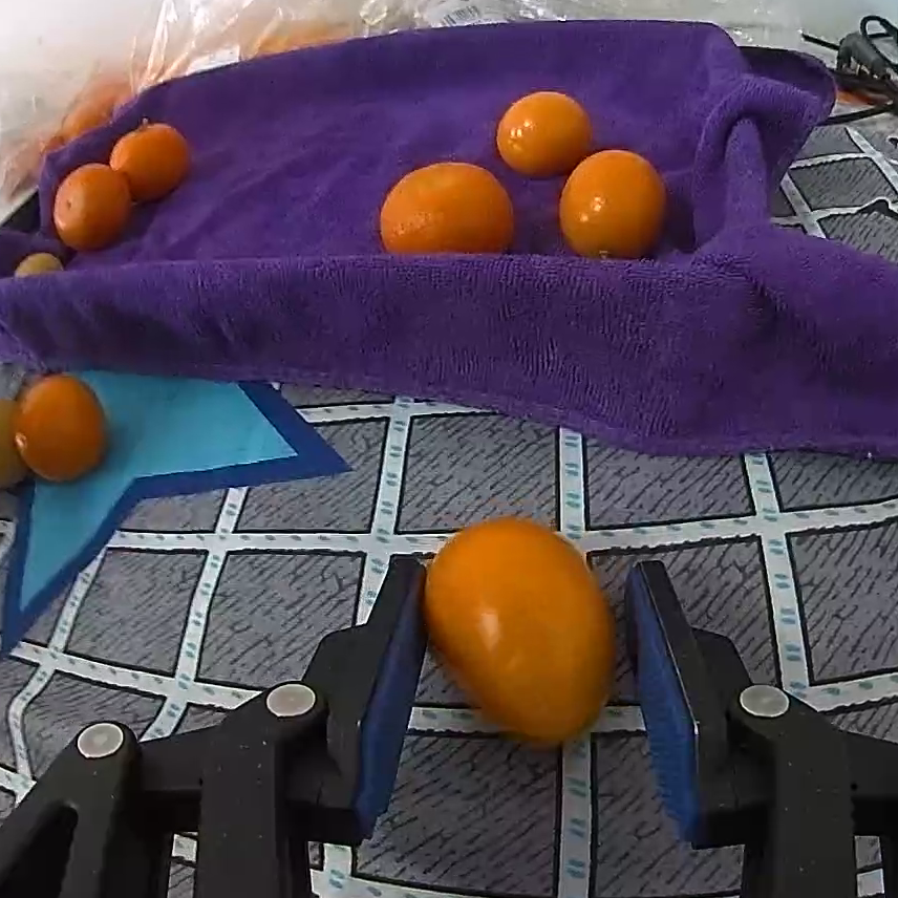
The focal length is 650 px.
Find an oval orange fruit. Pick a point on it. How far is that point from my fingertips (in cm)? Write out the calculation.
Where the fingertips would meet: pixel (533, 593), depth ≈ 12.9 cm
Oval orange fruit: pixel (611, 209), depth ≈ 17.0 cm
Forward = object depth - fingertip depth = 17.0 - 12.9 = 4.1 cm
Right of the fingertips ≈ 2.2 cm
Down from the fingertips ≈ -9.3 cm
Total distance = sqrt(forward^2 + right^2 + down^2) = sqrt(4.1^2 + 2.2^2 + (-9.3)^2) = 10.4 cm
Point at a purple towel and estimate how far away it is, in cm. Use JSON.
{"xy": [756, 332], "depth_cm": 13.1}
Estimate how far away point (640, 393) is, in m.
0.141
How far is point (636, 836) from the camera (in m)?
0.093
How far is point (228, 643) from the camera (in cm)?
12.4
